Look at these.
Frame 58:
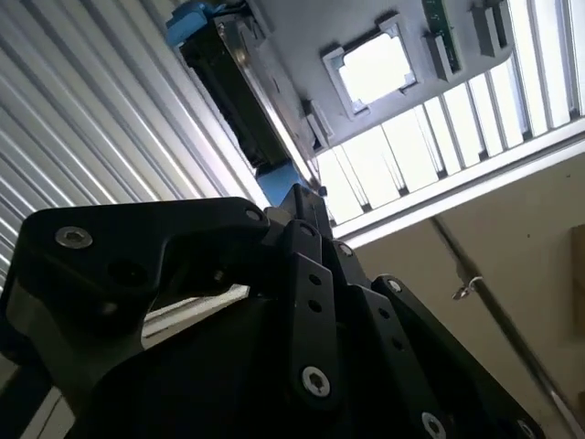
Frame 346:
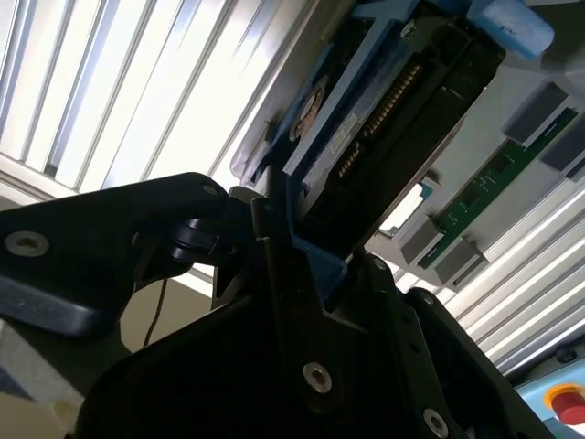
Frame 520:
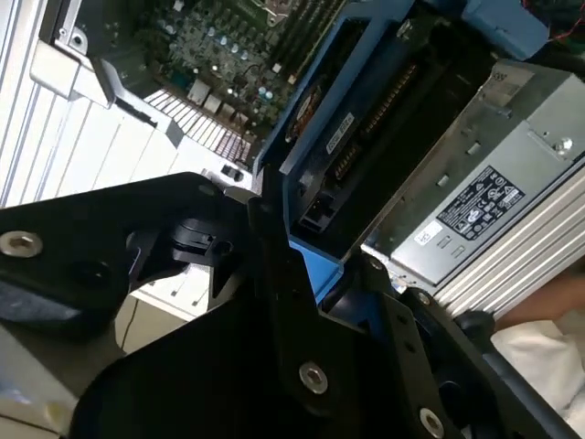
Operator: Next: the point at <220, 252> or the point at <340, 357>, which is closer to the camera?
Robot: the point at <340, 357>
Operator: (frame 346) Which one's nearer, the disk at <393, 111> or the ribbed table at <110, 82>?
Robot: the disk
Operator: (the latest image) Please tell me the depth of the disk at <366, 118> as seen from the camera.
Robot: 11.4 centimetres
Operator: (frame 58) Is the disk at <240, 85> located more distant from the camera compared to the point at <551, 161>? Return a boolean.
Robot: false
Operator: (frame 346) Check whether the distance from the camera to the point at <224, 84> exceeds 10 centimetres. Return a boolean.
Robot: true
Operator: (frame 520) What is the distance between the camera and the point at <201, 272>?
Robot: 58.2 centimetres
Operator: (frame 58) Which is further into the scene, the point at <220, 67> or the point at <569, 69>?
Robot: the point at <569, 69>
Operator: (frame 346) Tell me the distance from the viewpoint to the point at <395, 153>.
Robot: 10.7 centimetres
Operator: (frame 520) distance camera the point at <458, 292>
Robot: 59.9 centimetres
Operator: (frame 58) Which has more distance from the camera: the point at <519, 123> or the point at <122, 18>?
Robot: the point at <519, 123>
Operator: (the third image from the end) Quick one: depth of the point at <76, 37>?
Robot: 28.3 centimetres
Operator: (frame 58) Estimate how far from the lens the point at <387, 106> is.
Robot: 30.0 centimetres
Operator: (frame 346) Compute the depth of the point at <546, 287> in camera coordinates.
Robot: 31.6 centimetres
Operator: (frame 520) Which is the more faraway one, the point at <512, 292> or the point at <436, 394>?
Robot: the point at <512, 292>
